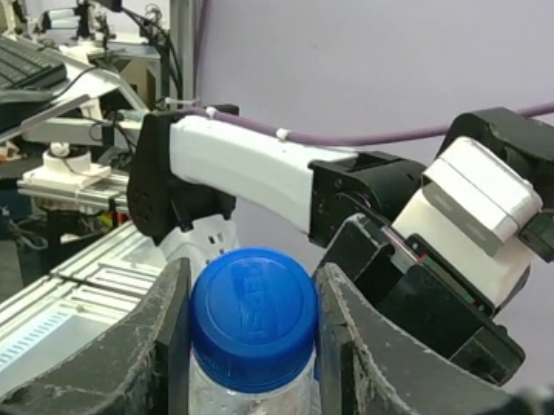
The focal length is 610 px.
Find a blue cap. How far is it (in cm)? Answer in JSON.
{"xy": [255, 301], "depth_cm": 13.4}
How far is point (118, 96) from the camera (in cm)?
74.7
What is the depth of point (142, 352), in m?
0.092
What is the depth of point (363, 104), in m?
0.743
